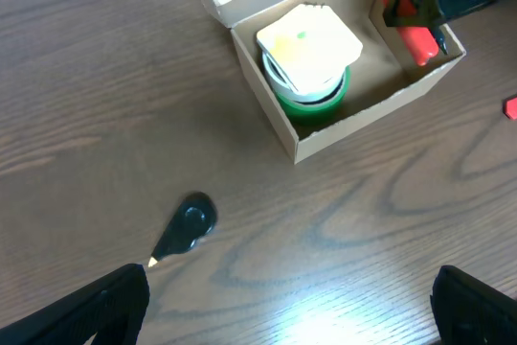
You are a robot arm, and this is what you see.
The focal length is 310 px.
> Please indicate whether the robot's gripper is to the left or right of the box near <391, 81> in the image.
Left
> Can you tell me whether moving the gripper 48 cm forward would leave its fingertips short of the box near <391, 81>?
No
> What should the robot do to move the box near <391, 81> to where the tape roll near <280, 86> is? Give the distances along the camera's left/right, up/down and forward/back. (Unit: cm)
Left by 14 cm, down by 3 cm, back by 9 cm
